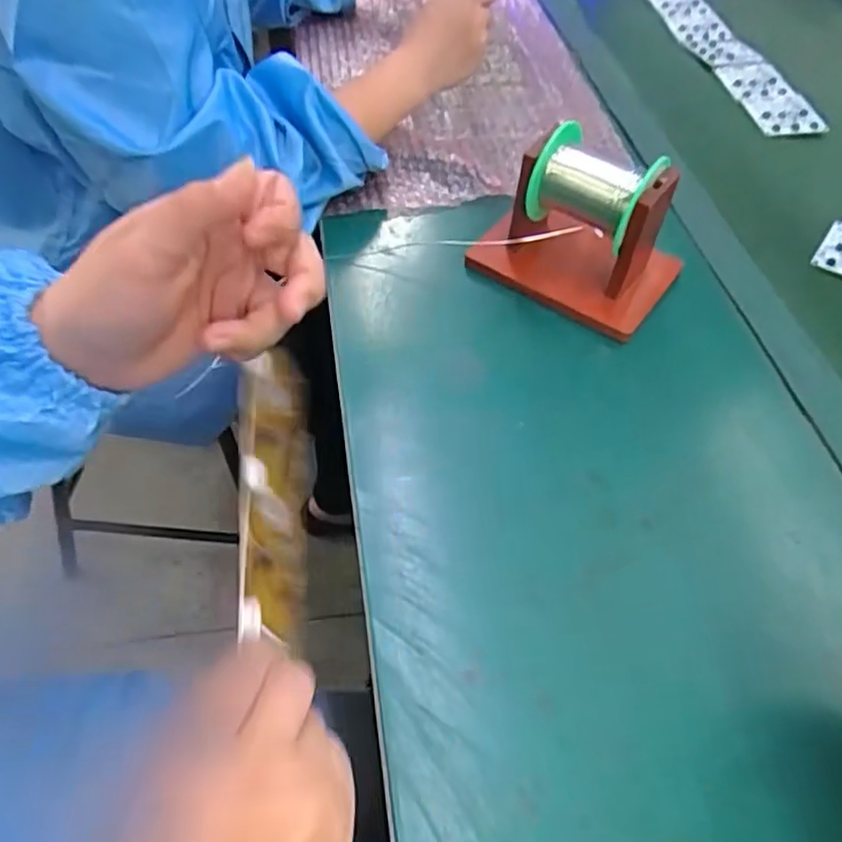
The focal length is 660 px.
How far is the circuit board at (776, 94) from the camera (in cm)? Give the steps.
Endpoints: (713, 69), (826, 132)
True span: about 13.9 cm
Span in pixels = sqrt((826 - 713)^2 + (132 - 69)^2) = 129 px
Depth = focal length * true span / span in pixels = 660 * 13.9 / 129 = 71.1 cm
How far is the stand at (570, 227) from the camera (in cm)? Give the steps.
Endpoints: (516, 188), (681, 270)
True span: about 12.9 cm
Span in pixels = sqrt((681 - 516)^2 + (270 - 188)^2) = 184 px
Depth = focal length * true span / span in pixels = 660 * 12.9 / 184 = 46.3 cm
